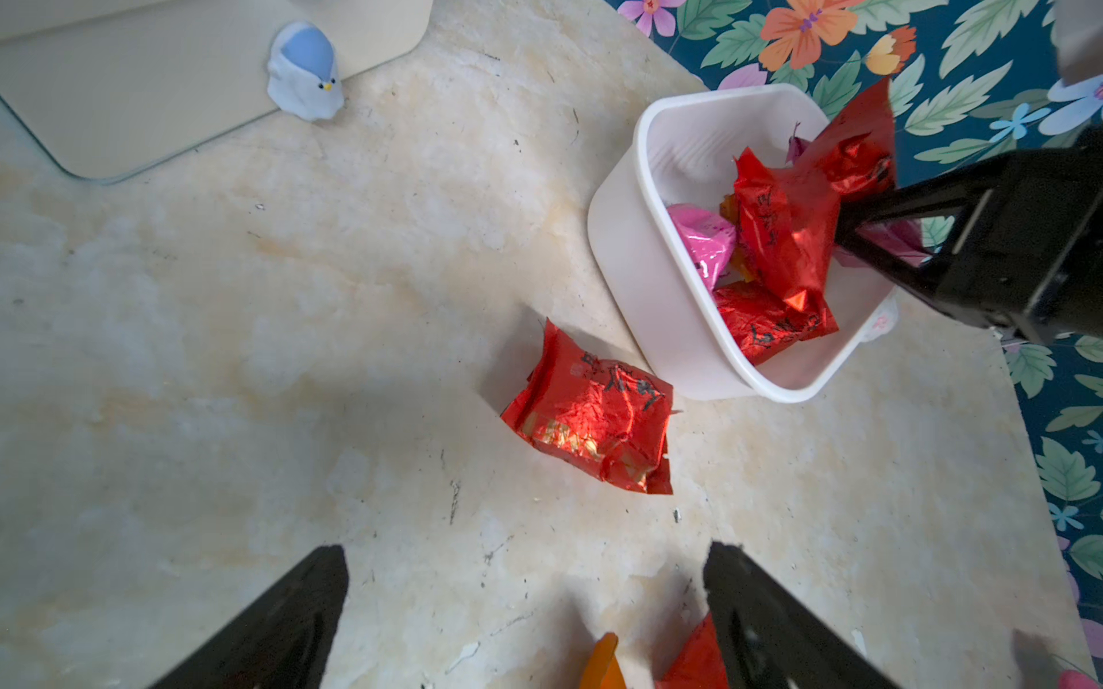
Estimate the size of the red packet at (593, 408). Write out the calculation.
Real size: about 7.0 cm
Opposite edges: (529, 377), (666, 444)
Apparent size = sqrt((666 - 529)^2 + (444 - 377)^2) = 153 px
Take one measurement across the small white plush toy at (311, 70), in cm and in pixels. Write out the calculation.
Real size: about 2.6 cm
Opposite edges: (269, 79), (336, 65)
Apparent size = sqrt((336 - 269)^2 + (79 - 65)^2) = 68 px
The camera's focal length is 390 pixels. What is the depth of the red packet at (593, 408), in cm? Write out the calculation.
Depth = focal length * real size / apparent size = 390 * 7.0 / 153 = 17.8 cm
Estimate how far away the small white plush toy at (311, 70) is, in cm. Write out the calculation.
Depth = focal length * real size / apparent size = 390 * 2.6 / 68 = 14.9 cm
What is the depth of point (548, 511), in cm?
18.6
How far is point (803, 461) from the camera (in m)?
0.287
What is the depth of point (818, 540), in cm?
27.2
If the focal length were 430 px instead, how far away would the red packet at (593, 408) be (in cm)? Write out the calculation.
Depth = focal length * real size / apparent size = 430 * 7.0 / 153 = 19.7 cm
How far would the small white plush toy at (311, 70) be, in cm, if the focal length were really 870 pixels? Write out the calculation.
Depth = focal length * real size / apparent size = 870 * 2.6 / 68 = 33.3 cm
